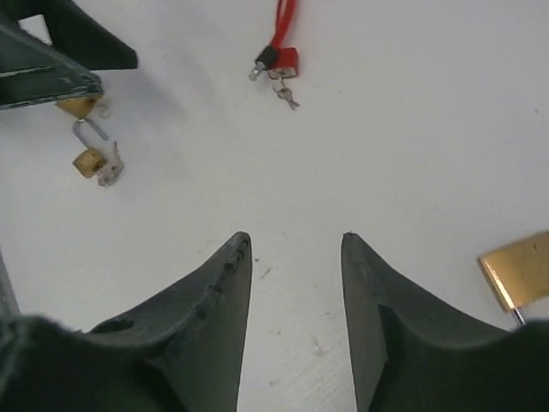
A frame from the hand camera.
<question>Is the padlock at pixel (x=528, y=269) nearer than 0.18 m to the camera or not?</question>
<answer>No.</answer>
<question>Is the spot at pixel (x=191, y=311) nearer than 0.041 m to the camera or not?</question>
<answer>No.</answer>
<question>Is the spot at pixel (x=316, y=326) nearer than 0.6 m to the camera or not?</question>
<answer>Yes.</answer>
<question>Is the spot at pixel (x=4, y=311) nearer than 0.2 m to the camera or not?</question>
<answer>No.</answer>
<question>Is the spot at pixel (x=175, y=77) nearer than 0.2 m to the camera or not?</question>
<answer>No.</answer>
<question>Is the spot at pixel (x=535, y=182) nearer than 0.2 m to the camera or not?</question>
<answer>No.</answer>
